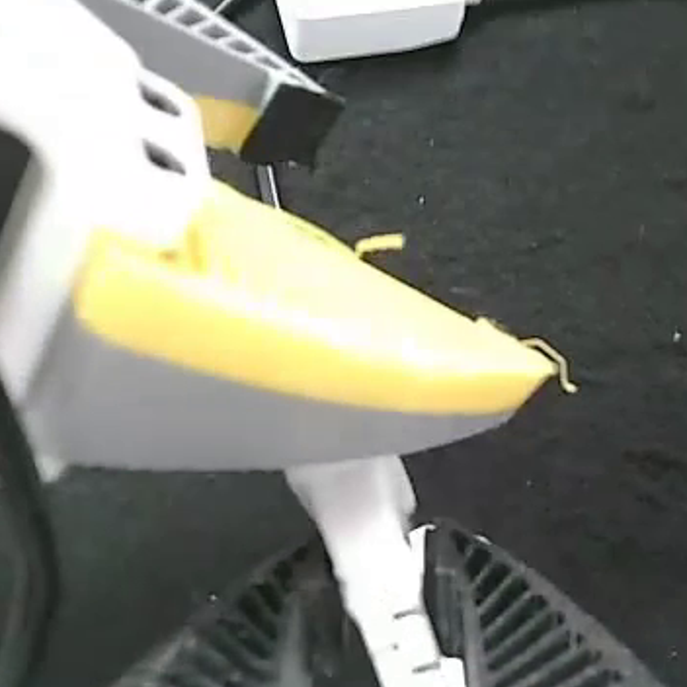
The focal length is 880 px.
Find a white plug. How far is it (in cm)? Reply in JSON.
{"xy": [336, 14], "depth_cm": 23.0}
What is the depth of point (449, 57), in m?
0.26
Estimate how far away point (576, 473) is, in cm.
22.2
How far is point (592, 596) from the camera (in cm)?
21.3
